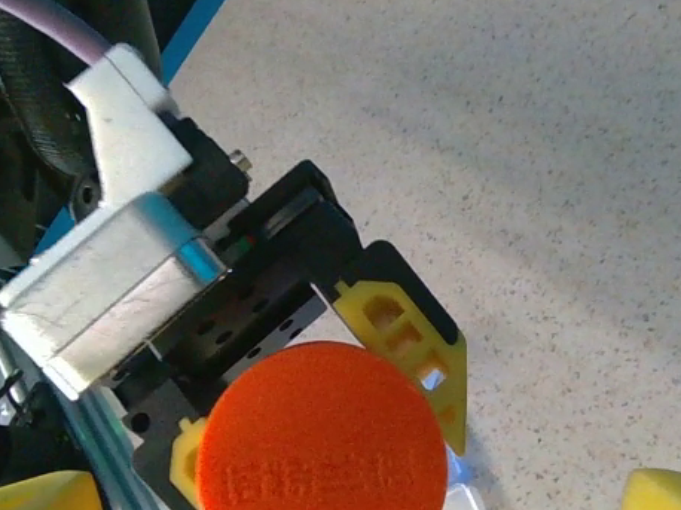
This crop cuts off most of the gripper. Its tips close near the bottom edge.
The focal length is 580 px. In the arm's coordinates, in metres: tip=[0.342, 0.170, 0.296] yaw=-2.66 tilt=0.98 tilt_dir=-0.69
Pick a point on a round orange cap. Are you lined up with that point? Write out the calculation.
Round orange cap: pixel (323, 470)
Where the gripper would land if lowered vertically: (420, 505)
Gap right in the picture ≈ -0.015 m
Gap up in the picture ≈ 0.007 m
Picture right, in the arm's axes = (cos(yaw), sin(yaw)) = (cos(-2.66), sin(-2.66)) = (-0.886, -0.463)
Picture up, in the arm's axes = (-sin(yaw), cos(yaw)) = (0.463, -0.886)
Move = gap right × picture right + gap up × picture up = -0.015 × (-0.886, -0.463) + 0.007 × (0.463, -0.886) = (0.017, 0.001) m
Goal = tip + move = (0.342, 0.170) + (0.017, 0.001) = (0.359, 0.171) m
Distance to move = √(0.017² + 0.001²) = 0.017 m
Lined up (within 0.02 m)? 0.017 < 0.02, so yes
